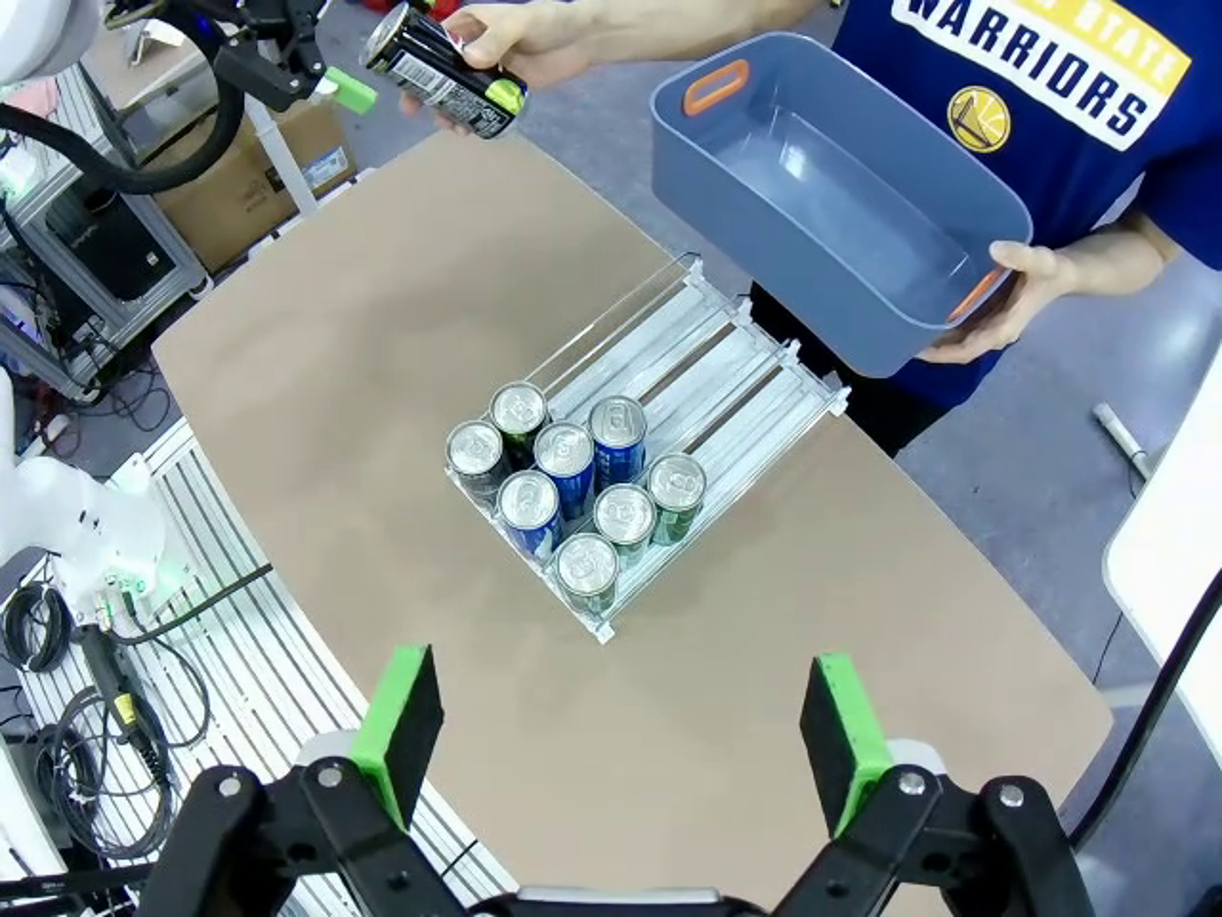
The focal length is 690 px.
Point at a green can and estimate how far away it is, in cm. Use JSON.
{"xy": [676, 476], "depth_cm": 57.9}
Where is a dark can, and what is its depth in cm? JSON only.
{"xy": [409, 48], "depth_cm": 36.0}
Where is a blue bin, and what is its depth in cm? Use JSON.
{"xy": [854, 209], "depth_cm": 54.0}
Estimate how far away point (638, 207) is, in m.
1.92
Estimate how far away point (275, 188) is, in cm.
175.5
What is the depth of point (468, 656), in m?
0.67
